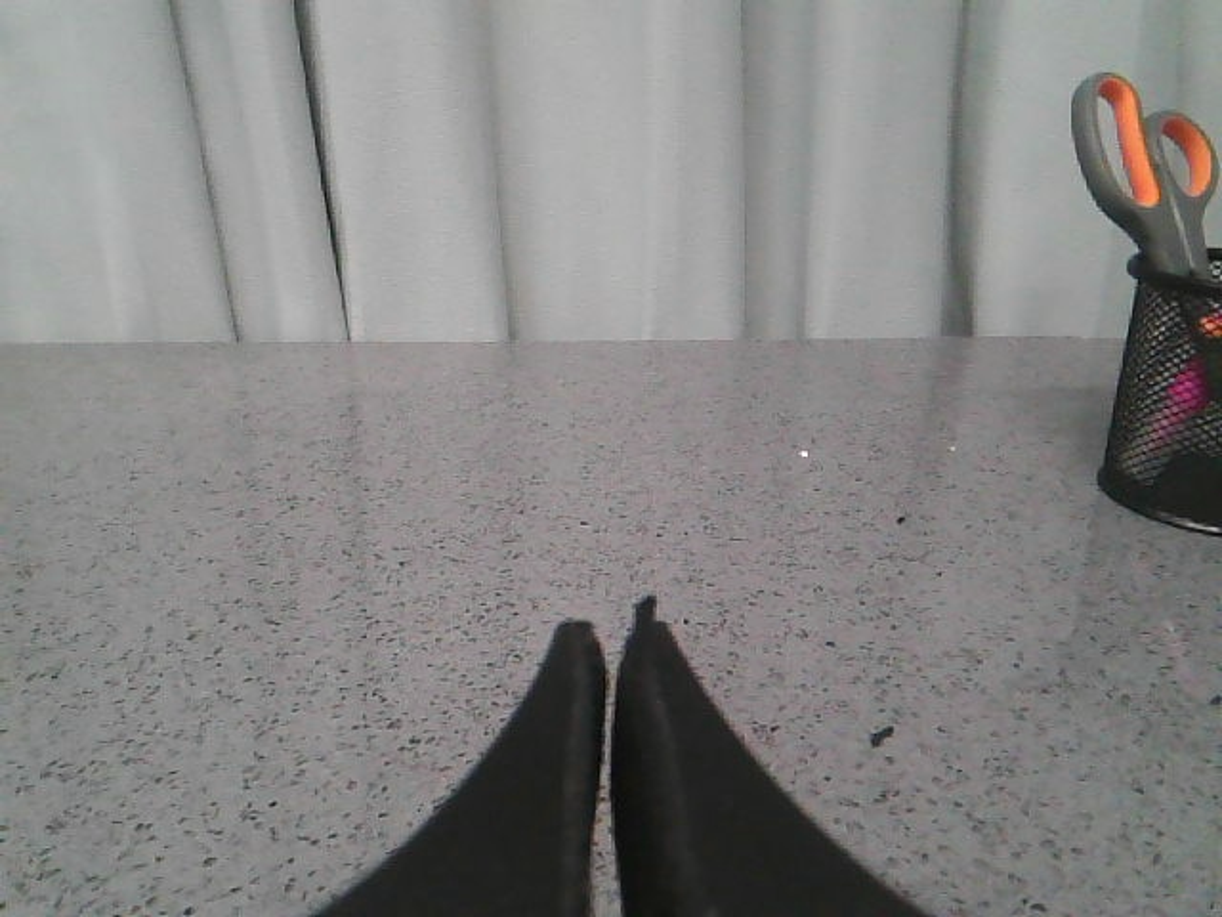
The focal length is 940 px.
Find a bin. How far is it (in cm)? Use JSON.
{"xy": [1169, 392], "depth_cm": 36.3}
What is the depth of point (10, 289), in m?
0.61
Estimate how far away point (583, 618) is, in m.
0.31
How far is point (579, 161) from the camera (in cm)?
60.0
